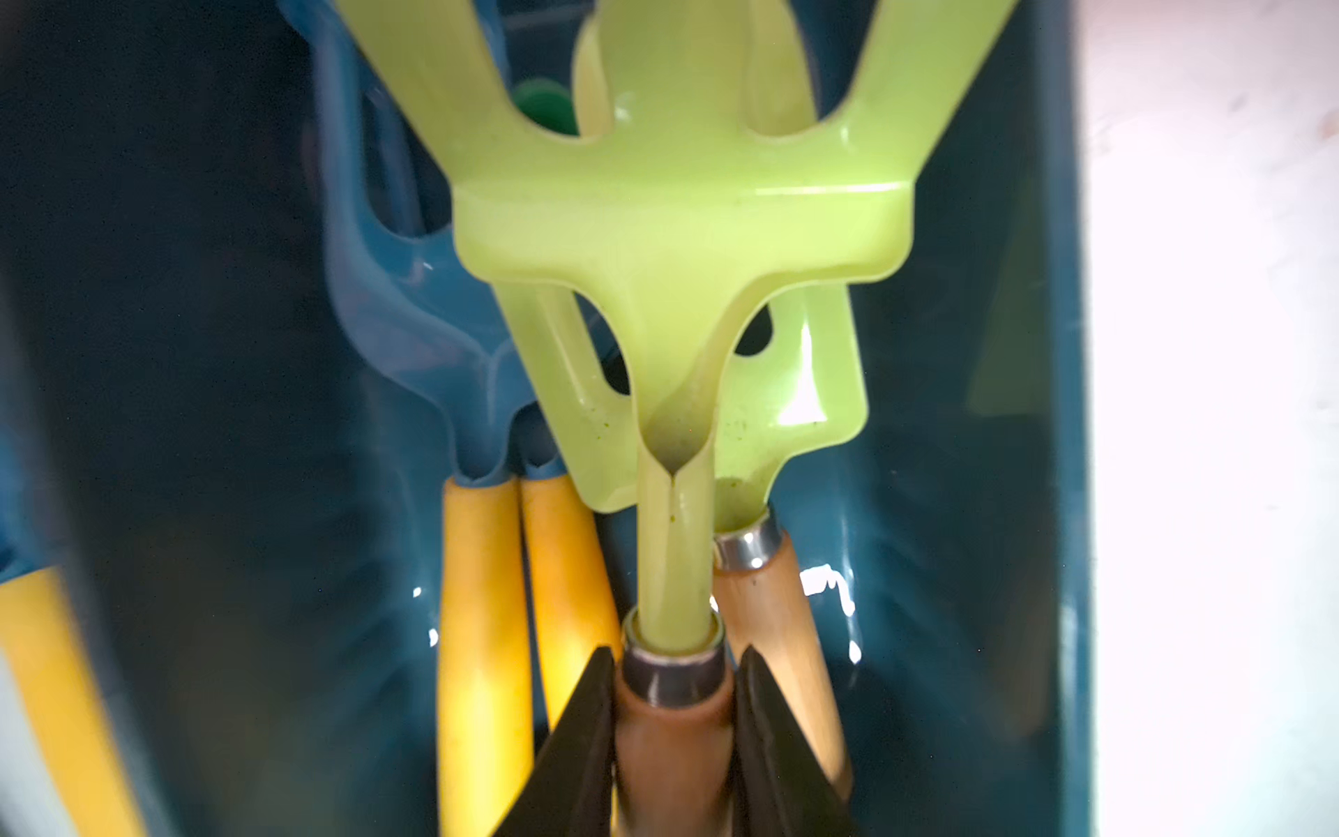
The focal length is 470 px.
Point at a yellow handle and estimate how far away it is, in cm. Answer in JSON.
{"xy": [485, 722], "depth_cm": 11.8}
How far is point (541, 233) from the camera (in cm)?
7.4
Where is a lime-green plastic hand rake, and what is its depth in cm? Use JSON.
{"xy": [681, 216], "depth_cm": 7.2}
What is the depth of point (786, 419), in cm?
10.3
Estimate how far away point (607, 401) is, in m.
0.104
